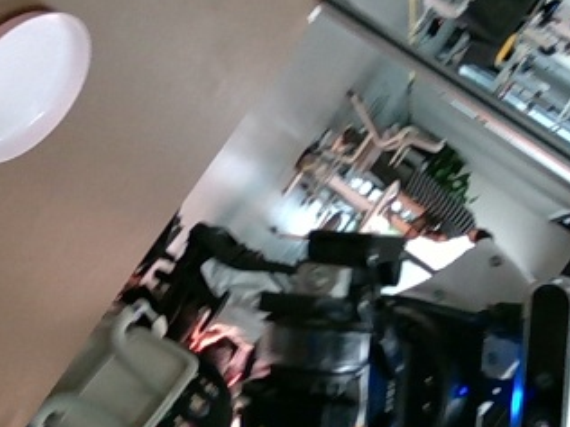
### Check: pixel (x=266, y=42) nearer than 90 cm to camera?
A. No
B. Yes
A.

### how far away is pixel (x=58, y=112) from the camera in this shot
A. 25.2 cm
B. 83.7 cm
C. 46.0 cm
B.

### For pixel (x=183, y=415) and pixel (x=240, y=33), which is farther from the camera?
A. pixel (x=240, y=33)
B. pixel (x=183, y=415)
B.

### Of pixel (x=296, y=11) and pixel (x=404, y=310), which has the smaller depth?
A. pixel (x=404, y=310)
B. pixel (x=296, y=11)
A.

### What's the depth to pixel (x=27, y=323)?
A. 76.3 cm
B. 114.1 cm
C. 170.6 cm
B.

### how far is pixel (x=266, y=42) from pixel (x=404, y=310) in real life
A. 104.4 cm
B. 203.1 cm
A.

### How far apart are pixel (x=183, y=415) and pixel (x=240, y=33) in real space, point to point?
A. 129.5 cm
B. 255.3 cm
A.

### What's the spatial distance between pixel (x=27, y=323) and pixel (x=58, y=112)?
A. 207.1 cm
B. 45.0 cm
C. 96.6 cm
B.

